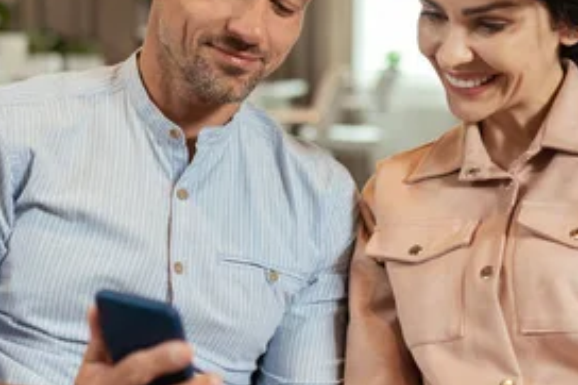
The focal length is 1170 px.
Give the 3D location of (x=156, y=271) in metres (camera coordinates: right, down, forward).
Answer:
(-0.16, 0.10, 1.45)

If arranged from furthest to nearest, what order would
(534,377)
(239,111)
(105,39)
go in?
(105,39), (239,111), (534,377)

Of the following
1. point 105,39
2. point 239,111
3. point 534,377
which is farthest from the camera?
point 105,39

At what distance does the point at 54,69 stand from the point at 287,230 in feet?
10.7

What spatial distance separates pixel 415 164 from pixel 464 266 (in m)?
0.18

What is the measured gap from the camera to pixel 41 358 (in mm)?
1411

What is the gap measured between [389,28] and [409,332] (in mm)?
8258

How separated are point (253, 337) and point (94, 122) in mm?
341

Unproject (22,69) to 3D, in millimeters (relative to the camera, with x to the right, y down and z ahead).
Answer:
(-989, -457, 4315)

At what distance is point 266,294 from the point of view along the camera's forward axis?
148cm

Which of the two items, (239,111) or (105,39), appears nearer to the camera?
(239,111)

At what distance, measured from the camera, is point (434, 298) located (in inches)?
53.8

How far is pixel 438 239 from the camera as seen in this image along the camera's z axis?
1.39 metres

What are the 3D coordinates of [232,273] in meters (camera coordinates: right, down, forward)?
(-0.07, 0.10, 1.47)

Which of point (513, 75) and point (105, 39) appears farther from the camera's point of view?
point (105, 39)

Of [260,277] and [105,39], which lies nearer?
[260,277]

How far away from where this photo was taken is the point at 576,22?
55.3 inches

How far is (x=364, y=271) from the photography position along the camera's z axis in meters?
1.49

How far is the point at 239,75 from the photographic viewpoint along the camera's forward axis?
1.45 meters

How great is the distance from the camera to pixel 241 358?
4.93ft

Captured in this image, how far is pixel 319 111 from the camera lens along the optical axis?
6.74m

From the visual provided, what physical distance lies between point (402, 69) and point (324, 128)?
258cm

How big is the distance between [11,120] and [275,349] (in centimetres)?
45
